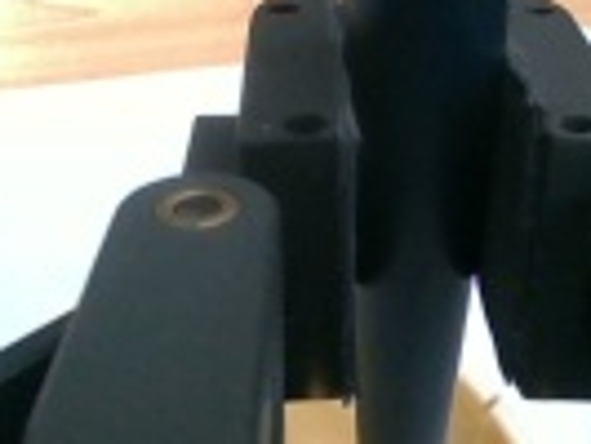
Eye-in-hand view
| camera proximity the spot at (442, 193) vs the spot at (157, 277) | The spot at (157, 277) |
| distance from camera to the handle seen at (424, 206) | 0.103m |
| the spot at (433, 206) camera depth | 0.103m |
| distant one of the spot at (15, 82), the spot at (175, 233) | The spot at (15, 82) |
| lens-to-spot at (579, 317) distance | 0.093m |
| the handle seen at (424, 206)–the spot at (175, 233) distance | 0.035m |
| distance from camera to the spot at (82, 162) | 0.293m |
